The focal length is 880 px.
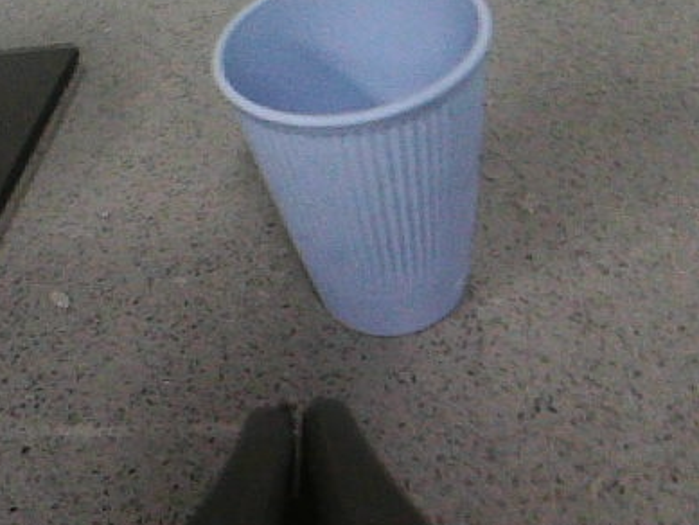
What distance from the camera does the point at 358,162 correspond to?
239 mm

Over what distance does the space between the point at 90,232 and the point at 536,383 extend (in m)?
0.201

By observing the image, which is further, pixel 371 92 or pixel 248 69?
pixel 371 92

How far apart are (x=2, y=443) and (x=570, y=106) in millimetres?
267

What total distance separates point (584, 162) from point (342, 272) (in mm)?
131

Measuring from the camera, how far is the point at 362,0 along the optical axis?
29.2 cm

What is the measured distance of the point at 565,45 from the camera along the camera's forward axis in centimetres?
41.9

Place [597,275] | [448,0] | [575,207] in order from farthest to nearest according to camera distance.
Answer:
[575,207], [597,275], [448,0]

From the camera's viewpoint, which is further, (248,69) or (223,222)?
(223,222)

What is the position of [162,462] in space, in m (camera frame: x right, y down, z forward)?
(-0.062, 0.066, 0.292)

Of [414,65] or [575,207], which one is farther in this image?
[575,207]

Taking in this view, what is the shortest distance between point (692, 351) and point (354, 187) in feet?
0.421

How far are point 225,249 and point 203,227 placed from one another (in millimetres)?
18

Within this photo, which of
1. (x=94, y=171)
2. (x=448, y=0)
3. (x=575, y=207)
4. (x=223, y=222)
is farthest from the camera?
(x=94, y=171)

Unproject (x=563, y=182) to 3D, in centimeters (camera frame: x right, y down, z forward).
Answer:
(8.5, -3.2, 35.5)

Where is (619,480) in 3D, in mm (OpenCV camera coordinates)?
(79, 64, 266)

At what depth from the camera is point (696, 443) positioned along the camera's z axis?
10.66 inches

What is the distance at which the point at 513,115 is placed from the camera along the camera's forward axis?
0.389m

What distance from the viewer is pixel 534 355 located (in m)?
0.300

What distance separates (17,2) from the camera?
1.773 feet

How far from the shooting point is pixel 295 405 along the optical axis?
0.985 ft

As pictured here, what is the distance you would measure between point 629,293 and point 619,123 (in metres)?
0.095

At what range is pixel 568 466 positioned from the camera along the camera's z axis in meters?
0.271
